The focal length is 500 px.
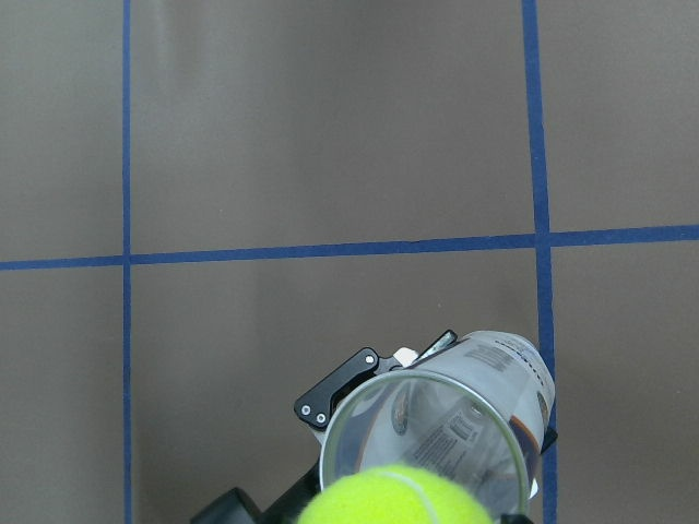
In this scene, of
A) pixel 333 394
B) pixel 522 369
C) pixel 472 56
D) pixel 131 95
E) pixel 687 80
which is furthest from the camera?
pixel 131 95

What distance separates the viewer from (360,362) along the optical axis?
0.983 ft

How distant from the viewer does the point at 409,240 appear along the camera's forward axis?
397mm

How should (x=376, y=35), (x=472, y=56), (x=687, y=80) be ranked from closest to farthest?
(x=687, y=80)
(x=472, y=56)
(x=376, y=35)

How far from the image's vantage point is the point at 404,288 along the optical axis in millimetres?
398

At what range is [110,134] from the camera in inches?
20.75

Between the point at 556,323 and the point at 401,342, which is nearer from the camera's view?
the point at 556,323

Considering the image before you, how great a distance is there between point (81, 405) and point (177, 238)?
21.6 centimetres

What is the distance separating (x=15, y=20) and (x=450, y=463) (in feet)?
2.26

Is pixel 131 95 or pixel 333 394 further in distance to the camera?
pixel 131 95

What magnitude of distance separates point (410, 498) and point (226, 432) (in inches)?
14.16

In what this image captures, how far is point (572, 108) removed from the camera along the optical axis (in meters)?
0.35

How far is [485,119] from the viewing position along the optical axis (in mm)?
377

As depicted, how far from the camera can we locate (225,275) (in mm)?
465

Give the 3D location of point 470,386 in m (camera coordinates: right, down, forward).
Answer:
(0.047, 0.050, 0.197)

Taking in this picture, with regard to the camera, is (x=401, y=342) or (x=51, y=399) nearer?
(x=401, y=342)

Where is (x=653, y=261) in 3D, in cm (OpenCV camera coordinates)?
(20.0, 0.1, 33.1)

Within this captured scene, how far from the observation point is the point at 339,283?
1.377 feet

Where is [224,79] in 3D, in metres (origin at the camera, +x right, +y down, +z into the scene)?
(-0.117, -0.170, 0.472)

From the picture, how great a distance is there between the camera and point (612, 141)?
1.125ft

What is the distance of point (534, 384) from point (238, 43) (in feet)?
1.29

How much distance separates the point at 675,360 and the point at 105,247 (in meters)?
0.51

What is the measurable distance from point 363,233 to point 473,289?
0.10 meters
